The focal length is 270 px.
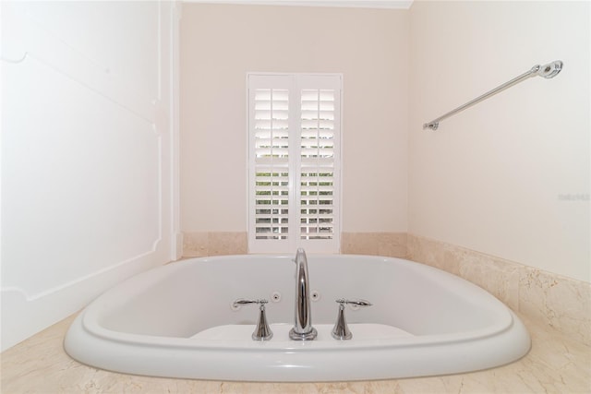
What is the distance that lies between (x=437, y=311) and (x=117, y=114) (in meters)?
1.45

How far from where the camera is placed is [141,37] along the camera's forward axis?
4.23 ft

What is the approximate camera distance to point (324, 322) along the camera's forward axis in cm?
136

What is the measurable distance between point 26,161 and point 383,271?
1.42m

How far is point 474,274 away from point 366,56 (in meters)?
1.41

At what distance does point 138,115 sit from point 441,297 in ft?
4.88

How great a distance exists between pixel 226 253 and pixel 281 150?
0.74 meters

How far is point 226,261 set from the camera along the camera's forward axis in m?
1.43

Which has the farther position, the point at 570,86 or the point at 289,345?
the point at 570,86

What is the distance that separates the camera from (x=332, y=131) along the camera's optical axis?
1.76m

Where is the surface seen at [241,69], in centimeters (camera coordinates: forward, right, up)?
(172, -34, 81)

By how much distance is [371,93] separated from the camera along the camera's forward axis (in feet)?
5.77

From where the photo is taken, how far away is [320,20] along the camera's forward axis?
5.70 ft

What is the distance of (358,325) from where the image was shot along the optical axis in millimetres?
1311

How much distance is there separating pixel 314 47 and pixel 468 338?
5.68 ft

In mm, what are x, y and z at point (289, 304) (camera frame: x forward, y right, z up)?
(1388, -31, -551)

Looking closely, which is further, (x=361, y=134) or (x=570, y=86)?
(x=361, y=134)

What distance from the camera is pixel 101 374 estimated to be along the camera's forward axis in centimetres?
54

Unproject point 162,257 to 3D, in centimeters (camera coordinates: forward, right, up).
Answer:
(146, -71, -33)

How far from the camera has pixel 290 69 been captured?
174cm

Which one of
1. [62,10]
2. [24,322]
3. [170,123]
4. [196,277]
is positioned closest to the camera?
[24,322]

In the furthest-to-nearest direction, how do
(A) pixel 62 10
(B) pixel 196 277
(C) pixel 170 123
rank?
1. (C) pixel 170 123
2. (B) pixel 196 277
3. (A) pixel 62 10

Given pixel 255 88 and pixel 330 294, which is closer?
pixel 330 294
